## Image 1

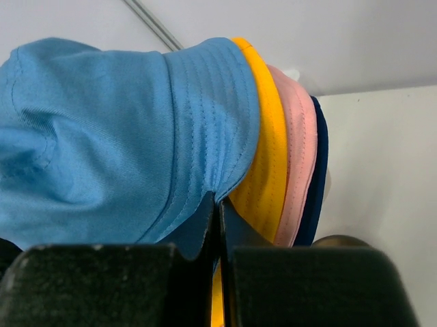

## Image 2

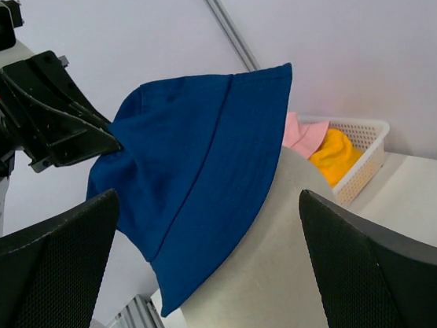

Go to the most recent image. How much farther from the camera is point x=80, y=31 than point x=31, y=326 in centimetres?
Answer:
65.4 centimeters.
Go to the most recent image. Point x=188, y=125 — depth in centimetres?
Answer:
24.4 centimeters.
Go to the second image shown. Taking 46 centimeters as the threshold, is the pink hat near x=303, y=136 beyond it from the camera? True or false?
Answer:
True.
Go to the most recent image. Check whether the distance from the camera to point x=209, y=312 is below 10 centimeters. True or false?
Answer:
False.
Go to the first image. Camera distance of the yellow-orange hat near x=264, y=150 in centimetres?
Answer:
14.5 centimeters.
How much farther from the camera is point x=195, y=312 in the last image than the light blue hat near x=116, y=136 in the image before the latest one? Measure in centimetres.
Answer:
12.3 centimeters.
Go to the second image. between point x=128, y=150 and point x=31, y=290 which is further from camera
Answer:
Point x=128, y=150.
